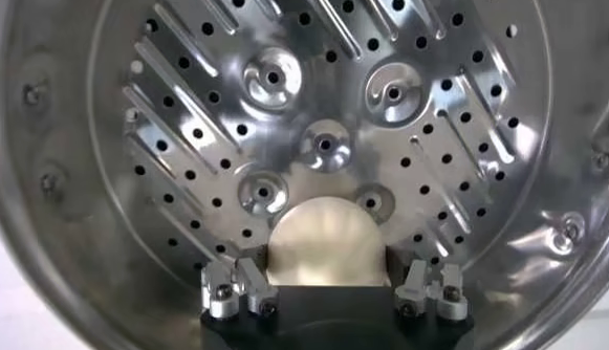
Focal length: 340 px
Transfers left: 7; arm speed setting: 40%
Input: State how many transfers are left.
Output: 7 transfers
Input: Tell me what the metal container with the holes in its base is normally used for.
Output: Steaming or draining food
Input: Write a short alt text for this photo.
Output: A robot gripper with a pale, rounded object faces a shiny metal container with a perforated base.
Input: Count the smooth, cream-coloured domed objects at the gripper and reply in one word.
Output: One
Input: dist the point at (605, 227) to the cream-white bun at (325, 245), in millimetres? Digits only.
Output: 152
